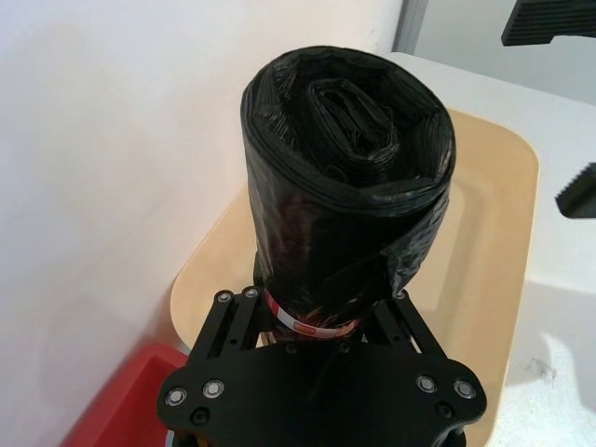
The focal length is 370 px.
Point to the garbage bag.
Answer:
(348,177)

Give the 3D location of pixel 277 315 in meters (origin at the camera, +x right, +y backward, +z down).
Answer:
(-0.007, -0.128, 0.032)

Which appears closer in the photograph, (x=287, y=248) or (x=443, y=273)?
(x=287, y=248)

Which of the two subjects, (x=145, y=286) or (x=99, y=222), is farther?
(x=145, y=286)

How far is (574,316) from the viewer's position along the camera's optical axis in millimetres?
365

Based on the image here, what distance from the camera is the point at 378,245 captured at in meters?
0.080

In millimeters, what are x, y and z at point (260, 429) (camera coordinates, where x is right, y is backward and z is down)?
(-9, -86, 49)

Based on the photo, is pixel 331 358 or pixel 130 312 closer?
pixel 331 358

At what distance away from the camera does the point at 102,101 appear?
7.09 inches

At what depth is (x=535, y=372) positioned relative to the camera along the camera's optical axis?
32.9 centimetres

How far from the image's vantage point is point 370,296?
99mm

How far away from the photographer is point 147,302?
27.9 centimetres

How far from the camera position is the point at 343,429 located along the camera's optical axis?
8.6cm

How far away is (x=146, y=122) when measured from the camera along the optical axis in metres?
0.216

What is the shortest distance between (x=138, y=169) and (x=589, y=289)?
45.0 centimetres

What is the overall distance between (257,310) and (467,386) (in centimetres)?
7.6

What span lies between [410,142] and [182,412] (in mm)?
87

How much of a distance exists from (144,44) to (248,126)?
0.157 m
